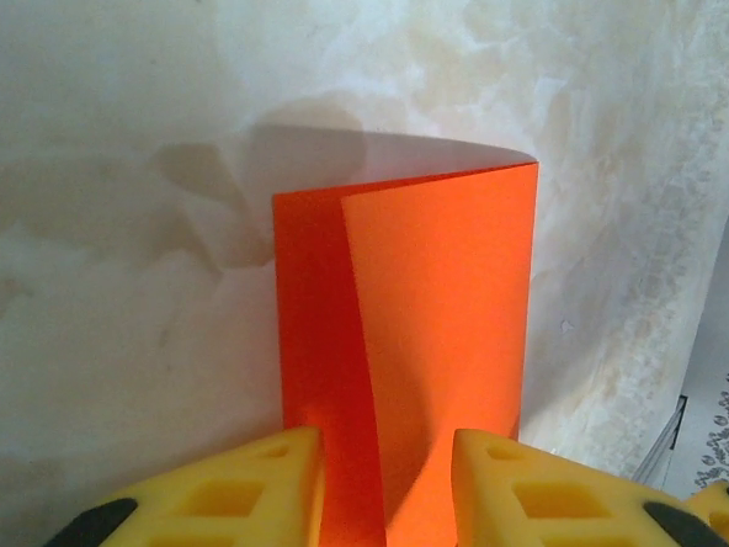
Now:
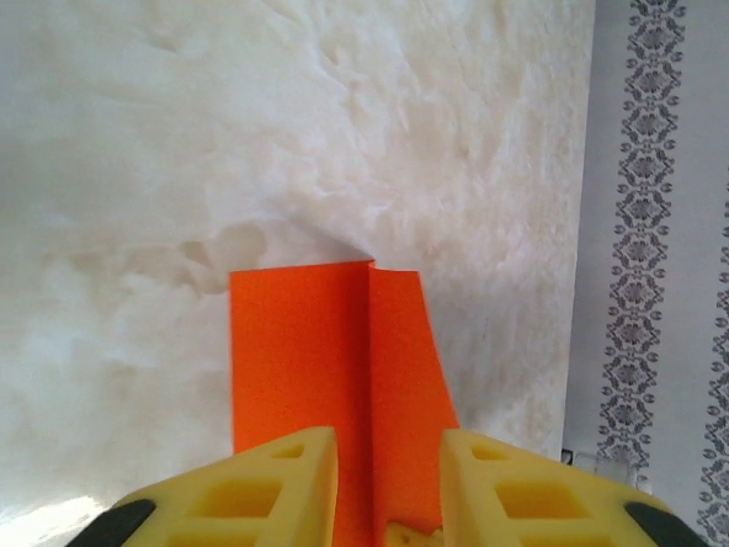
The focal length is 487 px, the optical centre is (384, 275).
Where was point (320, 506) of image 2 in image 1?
on the gripper
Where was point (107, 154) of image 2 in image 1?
out of view
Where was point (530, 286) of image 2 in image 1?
[695, 207]
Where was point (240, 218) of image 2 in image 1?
[308, 89]
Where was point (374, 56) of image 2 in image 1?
out of view
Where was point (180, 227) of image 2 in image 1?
[153, 106]
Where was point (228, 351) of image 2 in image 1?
[285, 376]
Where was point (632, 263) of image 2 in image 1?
out of view
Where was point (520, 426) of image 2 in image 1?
[651, 384]
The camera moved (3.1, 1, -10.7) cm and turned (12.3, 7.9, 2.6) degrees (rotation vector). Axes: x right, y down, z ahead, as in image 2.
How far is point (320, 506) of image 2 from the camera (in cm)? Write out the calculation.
In image 1: it moves with the camera, so can't triangulate
Estimated depth ≈ 7.6 cm
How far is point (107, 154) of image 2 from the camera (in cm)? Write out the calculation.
In image 1: out of view, so can't triangulate
Estimated depth ≈ 14.7 cm
